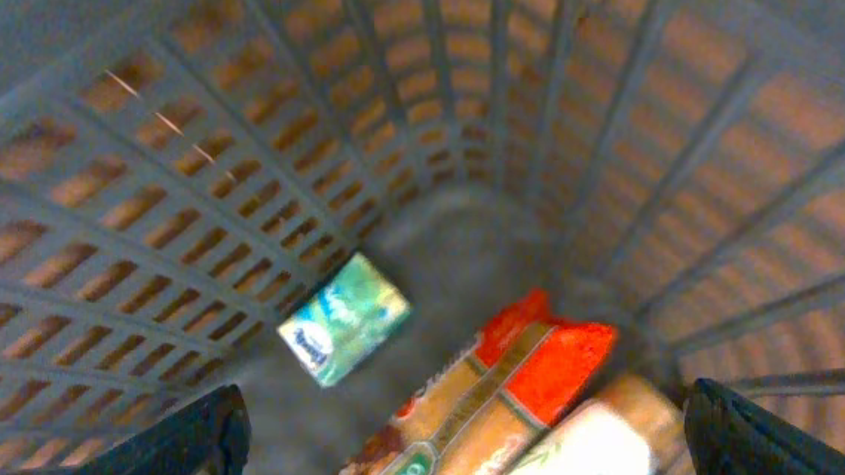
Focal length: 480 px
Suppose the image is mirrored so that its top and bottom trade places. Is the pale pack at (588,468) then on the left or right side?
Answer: Right.
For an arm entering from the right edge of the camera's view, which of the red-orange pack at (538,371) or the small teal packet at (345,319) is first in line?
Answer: The red-orange pack.
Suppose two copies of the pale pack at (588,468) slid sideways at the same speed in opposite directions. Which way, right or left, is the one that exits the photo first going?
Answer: Right.
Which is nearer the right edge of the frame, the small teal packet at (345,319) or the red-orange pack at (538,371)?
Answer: The red-orange pack.
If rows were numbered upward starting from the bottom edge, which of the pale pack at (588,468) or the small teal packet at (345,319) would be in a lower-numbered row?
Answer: The pale pack.
